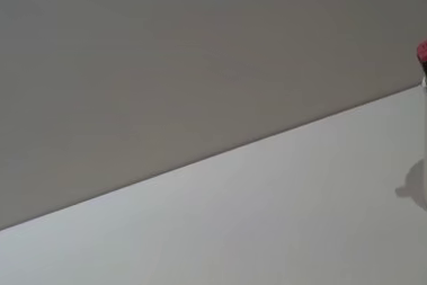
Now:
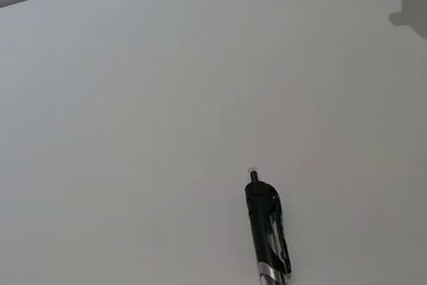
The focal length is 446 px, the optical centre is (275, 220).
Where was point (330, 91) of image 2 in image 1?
[349, 253]
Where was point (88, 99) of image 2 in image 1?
[181, 261]
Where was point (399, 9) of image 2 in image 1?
[403, 184]
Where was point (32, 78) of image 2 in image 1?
[144, 245]
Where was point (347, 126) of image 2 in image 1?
[361, 280]
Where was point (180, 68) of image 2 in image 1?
[244, 236]
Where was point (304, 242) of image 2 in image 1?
out of view
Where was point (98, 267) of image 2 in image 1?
out of view
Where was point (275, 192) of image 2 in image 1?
out of view
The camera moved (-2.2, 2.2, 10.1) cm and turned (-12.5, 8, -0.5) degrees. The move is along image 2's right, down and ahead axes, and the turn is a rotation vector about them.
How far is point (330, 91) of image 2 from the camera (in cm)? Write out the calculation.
Match in image 1: (349, 253)
Lens distortion: small
Without the rotation = (349, 253) rotated by (12.5, -8, 0.5) degrees = (286, 156)
Parallax in y = 156 - 91 = 65 px
Pixels from centre = 156 - 220 = -64 px
Depth = (focal length * move down - pixels from centre * move ahead) / parallax = (446 * 2.2 - (-64) * 10.1) / 65 = (981.2 - (-646.4)) / 65 = 1627.6 / 65 = 25.0 cm
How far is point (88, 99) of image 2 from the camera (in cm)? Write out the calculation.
Match in image 1: (181, 261)
Lens distortion: small
Without the rotation = (181, 261) rotated by (12.5, -8, 0.5) degrees = (113, 162)
Parallax in y = 162 - 99 = 63 px
Pixels from centre = 162 - 220 = -58 px
Depth = (focal length * move down - pixels from centre * move ahead) / parallax = (446 * 2.2 - (-58) * 10.1) / 63 = (981.2 - (-585.8)) / 63 = 1567 / 63 = 24.9 cm
